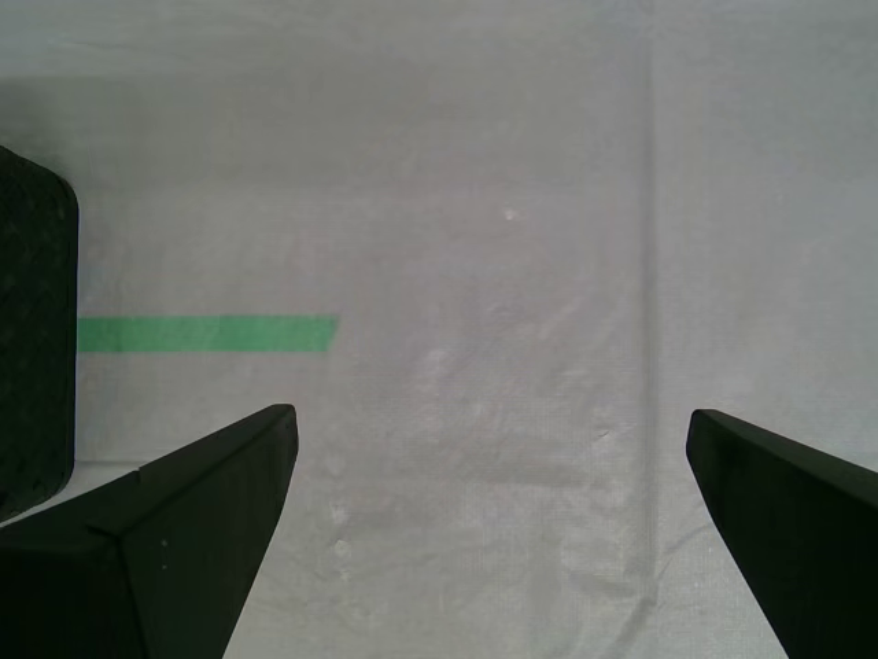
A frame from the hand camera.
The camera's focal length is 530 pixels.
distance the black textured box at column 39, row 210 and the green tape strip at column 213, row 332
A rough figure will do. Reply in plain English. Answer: A string stretched from the black textured box at column 39, row 210 to the green tape strip at column 213, row 332 would measure 0.10 metres.
